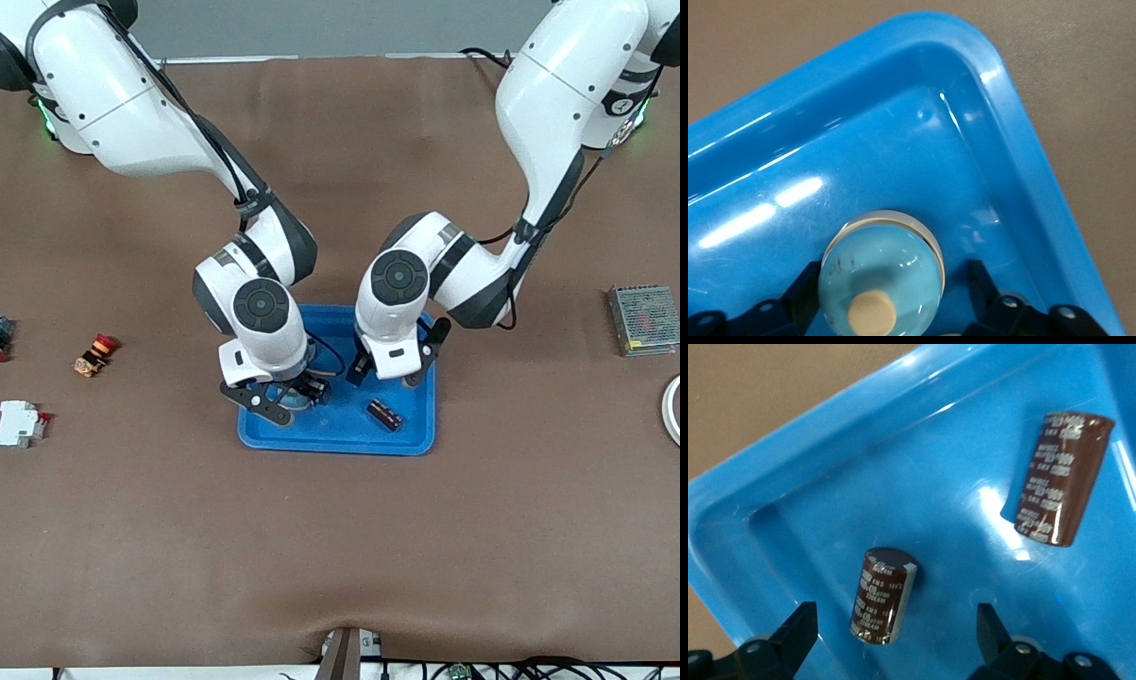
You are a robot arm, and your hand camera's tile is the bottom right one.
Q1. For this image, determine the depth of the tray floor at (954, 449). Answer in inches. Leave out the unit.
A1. 5.8

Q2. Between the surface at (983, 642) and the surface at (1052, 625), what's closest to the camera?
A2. surface at (983, 642)

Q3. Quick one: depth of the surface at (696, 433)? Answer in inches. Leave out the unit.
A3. 5.9

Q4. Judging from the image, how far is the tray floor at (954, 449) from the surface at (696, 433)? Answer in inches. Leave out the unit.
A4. 5.7

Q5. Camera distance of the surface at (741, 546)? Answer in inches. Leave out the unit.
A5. 6.1

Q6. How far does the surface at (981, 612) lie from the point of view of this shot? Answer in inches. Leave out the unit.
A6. 5.6

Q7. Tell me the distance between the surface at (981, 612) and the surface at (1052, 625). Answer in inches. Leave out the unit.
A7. 2.5

